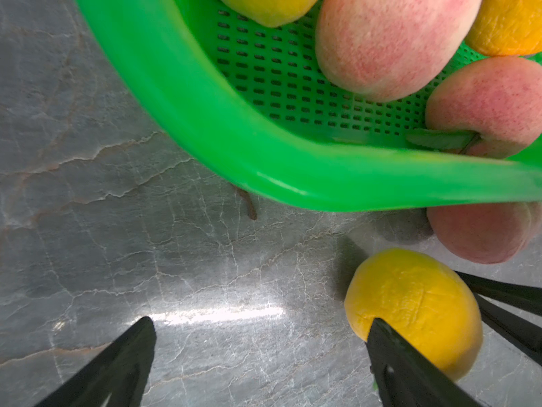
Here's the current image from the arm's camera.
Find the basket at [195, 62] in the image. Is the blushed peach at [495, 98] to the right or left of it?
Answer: right
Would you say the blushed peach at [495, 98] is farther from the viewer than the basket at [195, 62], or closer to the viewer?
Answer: farther
